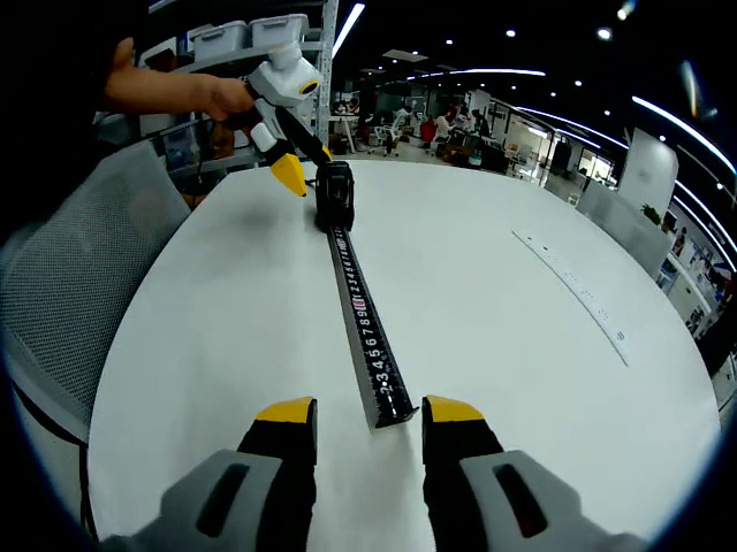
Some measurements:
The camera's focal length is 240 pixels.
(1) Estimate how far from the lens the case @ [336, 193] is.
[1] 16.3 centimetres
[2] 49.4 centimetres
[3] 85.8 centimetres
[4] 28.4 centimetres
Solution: 4
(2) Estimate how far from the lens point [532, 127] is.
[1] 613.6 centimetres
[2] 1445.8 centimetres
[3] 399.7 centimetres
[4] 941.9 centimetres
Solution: 3
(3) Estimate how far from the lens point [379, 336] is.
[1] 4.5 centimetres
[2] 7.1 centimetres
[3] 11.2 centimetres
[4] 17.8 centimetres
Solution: 4
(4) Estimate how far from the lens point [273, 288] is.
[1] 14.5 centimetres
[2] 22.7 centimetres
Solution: 2
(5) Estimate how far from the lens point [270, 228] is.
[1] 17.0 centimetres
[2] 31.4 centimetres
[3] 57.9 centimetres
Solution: 2
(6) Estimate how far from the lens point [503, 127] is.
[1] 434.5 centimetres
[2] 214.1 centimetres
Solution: 1
